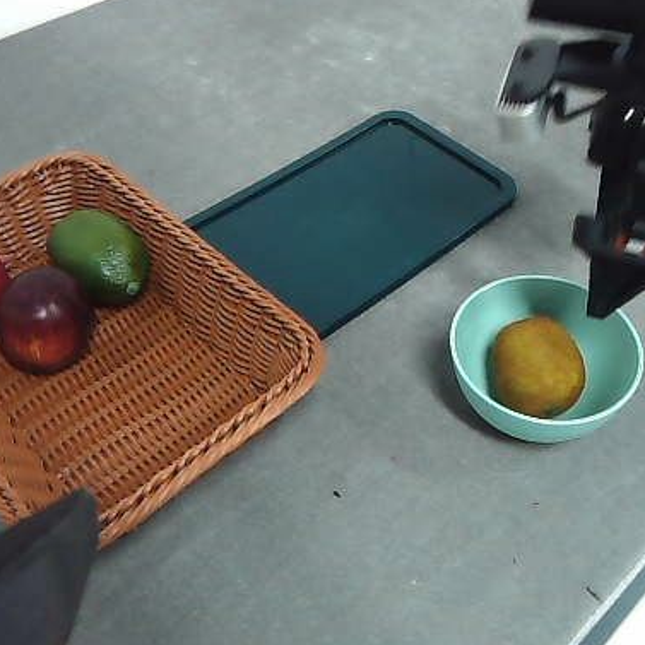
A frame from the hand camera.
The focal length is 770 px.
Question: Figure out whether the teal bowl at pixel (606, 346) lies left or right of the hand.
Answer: right

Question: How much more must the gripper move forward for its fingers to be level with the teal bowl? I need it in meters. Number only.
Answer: 0.37

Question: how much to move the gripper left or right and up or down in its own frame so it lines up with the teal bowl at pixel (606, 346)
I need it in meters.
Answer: 0.14 to the right / 0.13 down

